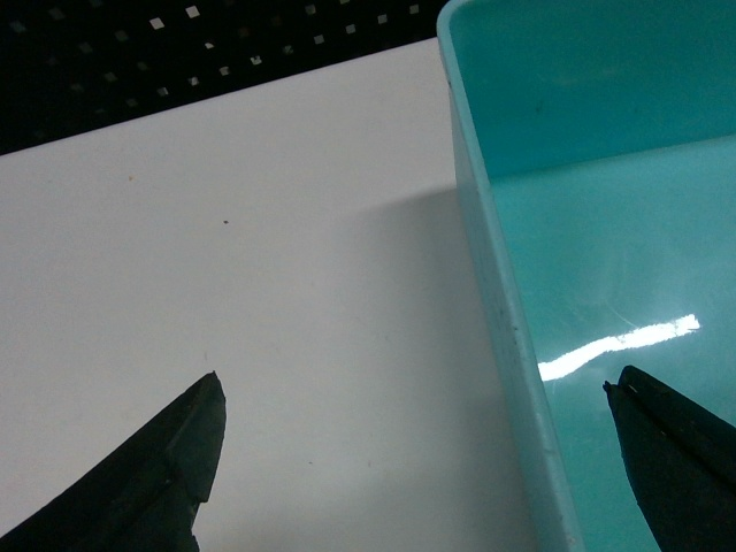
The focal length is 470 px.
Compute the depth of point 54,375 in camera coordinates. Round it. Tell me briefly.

The distance between the lens and point 54,375 is 0.22 m.

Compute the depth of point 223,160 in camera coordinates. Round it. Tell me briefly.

The distance between the lens and point 223,160 is 0.27 m.

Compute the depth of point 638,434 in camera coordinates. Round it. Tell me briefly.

The distance between the lens and point 638,434 is 0.09 m.

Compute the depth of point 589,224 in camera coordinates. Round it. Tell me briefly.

The distance between the lens and point 589,224 is 0.22 m.

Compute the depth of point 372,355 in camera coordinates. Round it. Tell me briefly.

The distance between the lens and point 372,355 is 0.21 m.

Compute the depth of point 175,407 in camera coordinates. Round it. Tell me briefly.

The distance between the lens and point 175,407 is 0.08 m.

